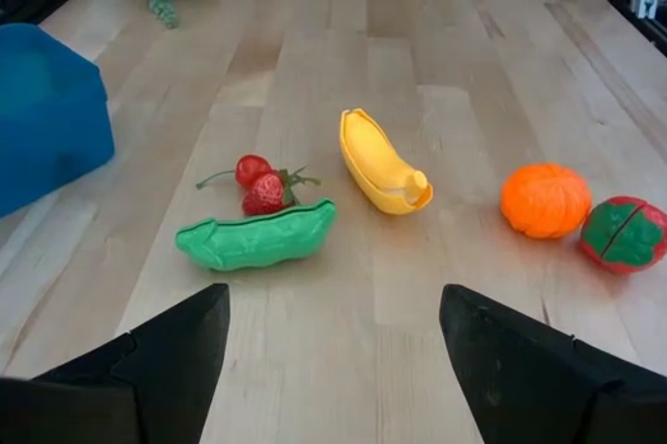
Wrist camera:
A crop window is centered on the yellow banana at (x=382, y=178). To re-center it on the green pea pod at (x=256, y=238), which way should it slide, right or left?
Answer:
left
After a left-right mirror of this image, would the tomato at (x=624, y=234) sit in the right or left half?
Answer:
left
On the horizontal interval spanning the centers of the yellow banana at (x=382, y=178) and the green pea pod at (x=256, y=238), which end, right or left, is the yellow banana at (x=382, y=178) at?
Answer:
right
